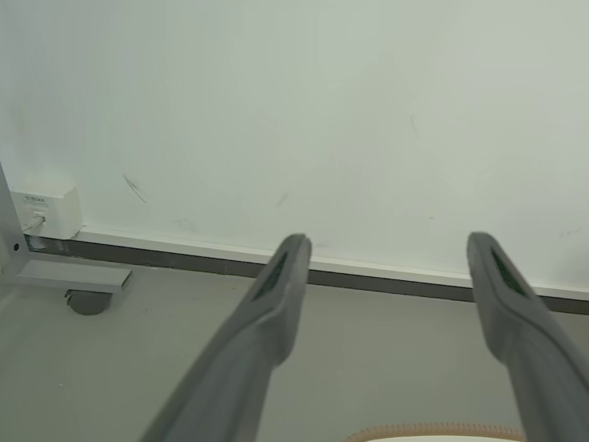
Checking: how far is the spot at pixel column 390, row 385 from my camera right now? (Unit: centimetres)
63.2 cm
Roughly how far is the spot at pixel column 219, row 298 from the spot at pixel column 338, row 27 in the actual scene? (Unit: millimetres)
519 mm
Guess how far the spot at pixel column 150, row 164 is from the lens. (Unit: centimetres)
72.6 cm
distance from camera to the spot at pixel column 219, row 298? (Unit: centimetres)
77.8 cm
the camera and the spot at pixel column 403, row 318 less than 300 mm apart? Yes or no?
No
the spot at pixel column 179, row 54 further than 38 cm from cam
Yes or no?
Yes
